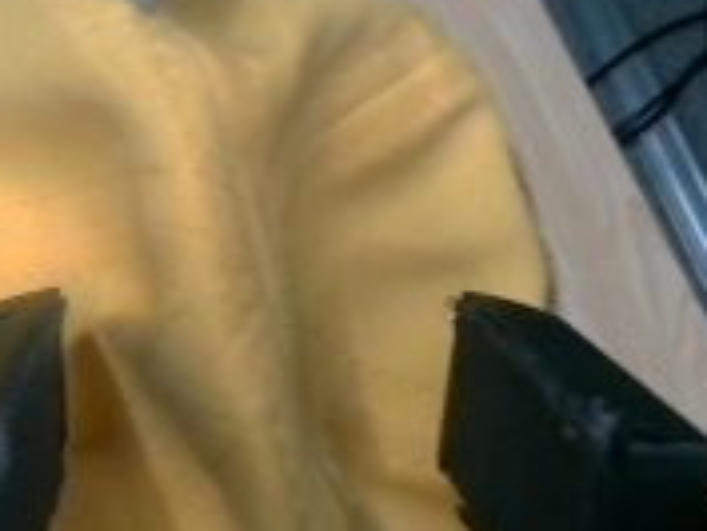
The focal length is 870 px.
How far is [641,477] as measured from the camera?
76mm

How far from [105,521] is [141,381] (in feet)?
0.058

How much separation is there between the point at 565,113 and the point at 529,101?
0.069 ft

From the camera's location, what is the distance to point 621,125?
4.447 feet

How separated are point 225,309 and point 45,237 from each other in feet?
0.096

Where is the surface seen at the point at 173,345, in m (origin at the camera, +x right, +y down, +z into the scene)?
(-0.020, 0.009, 0.096)

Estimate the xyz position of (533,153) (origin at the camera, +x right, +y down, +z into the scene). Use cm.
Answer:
(9.0, -5.8, 49.1)

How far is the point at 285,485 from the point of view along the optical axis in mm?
95

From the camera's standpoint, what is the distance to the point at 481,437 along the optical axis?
3.80 inches

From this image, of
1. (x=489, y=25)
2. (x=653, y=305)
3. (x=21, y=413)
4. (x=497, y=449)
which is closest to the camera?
(x=21, y=413)

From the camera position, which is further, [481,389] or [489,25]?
[489,25]

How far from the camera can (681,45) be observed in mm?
1454

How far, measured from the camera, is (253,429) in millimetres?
95

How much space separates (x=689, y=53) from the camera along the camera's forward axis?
1.454m

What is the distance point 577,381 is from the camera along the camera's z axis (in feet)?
0.279

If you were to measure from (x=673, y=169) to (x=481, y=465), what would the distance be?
134.1 cm

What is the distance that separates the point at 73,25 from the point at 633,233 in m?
0.429

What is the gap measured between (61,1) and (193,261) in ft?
0.123

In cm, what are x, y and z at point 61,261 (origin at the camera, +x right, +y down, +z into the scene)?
(-3.7, -0.1, 10.6)

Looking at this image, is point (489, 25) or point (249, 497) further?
point (489, 25)

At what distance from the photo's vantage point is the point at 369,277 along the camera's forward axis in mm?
141

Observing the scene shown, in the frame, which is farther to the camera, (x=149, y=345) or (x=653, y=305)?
(x=653, y=305)

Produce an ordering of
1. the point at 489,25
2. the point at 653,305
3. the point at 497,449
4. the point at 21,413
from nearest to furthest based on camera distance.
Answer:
the point at 21,413 → the point at 497,449 → the point at 653,305 → the point at 489,25
